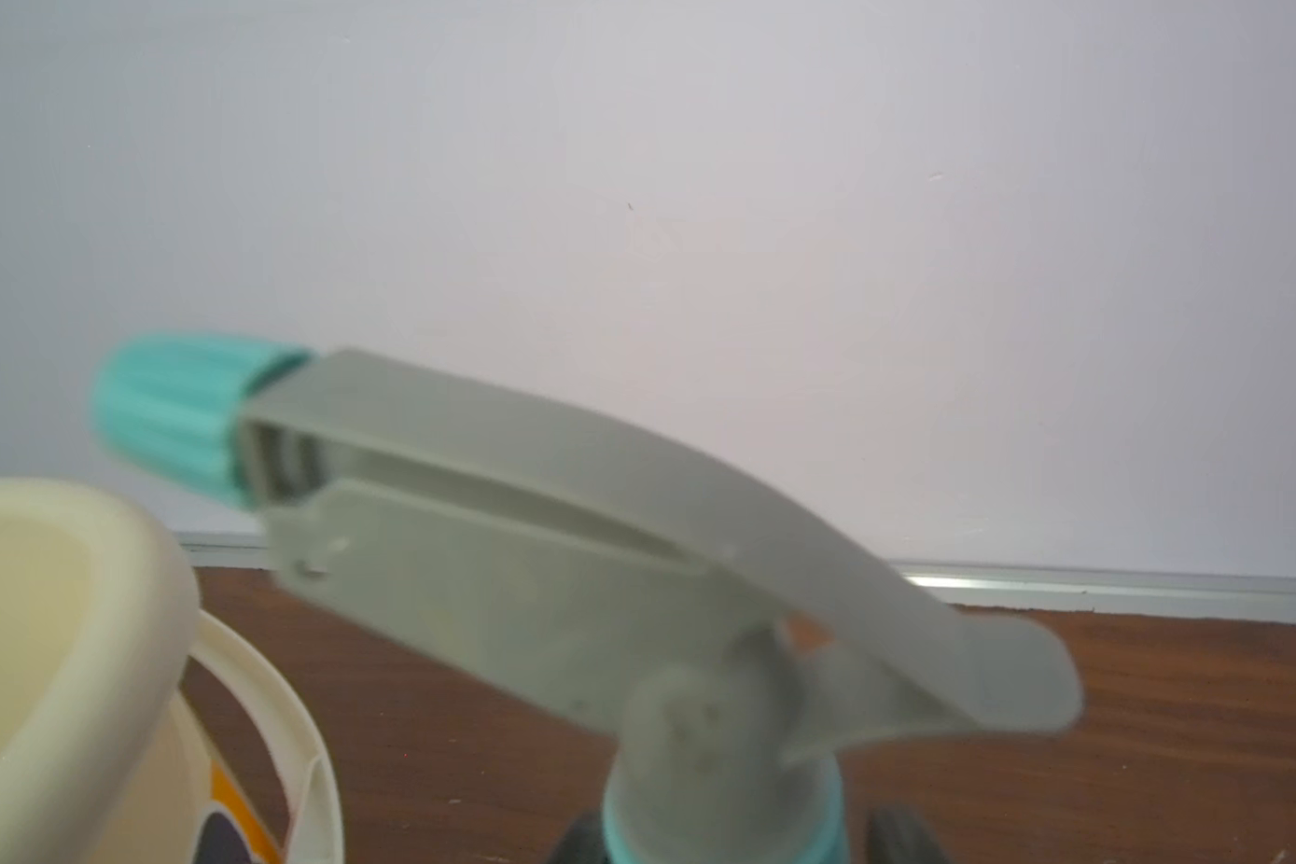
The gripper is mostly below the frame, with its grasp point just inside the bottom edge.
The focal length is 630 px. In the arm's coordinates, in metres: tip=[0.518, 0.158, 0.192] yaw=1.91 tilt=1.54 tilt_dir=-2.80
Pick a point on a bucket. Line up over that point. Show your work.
Bucket: at (82, 523)
Going straight down, the gripper lands at: (720, 845)
Offset right in the image ~ -0.143 m
Offset up in the image ~ 0.060 m
Image right, in the arm's axes = (cos(yaw), sin(yaw)) = (cos(1.91), sin(1.91)) = (-0.333, 0.943)
Image up, in the arm's axes = (-sin(yaw), cos(yaw)) = (-0.943, -0.333)
Move = offset right * image right + offset up * image up = -0.143 * (-0.333, 0.943) + 0.060 * (-0.943, -0.333) = (-0.009, -0.155) m
New position = tip + move = (0.518, 0.158) + (-0.009, -0.155) = (0.509, 0.003) m
Distance to move = sqrt((-0.009)**2 + (-0.155)**2) = 0.155 m
Lined up before the move (within 0.02 m)? 0.155 >= 0.02, so no
